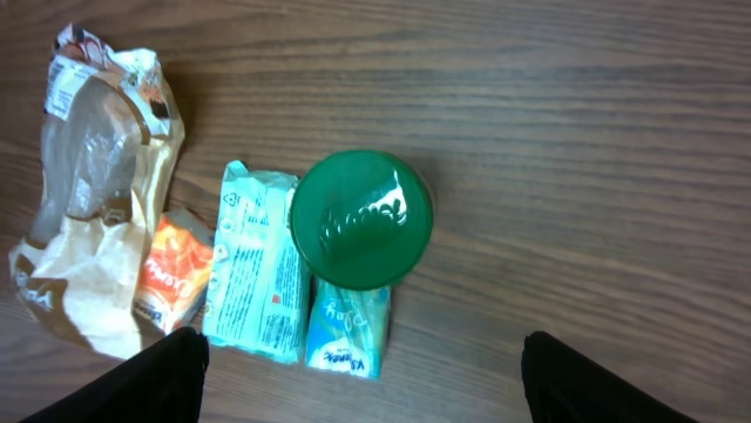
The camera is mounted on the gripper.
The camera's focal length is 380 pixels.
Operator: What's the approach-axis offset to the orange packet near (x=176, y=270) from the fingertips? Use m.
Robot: 0.142 metres
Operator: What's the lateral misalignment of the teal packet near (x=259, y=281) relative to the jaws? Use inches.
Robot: 2.9 inches to the left
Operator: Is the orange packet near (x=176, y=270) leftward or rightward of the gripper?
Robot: Left
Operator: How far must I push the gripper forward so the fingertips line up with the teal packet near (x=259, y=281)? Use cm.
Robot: 13.5 centimetres
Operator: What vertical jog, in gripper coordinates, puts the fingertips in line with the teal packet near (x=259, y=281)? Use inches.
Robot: 2.9 inches down
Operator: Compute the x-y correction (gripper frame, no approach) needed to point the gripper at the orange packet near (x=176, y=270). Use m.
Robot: 0.132 metres to the left and 0.072 metres down
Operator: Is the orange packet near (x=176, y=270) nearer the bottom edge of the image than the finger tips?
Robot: No
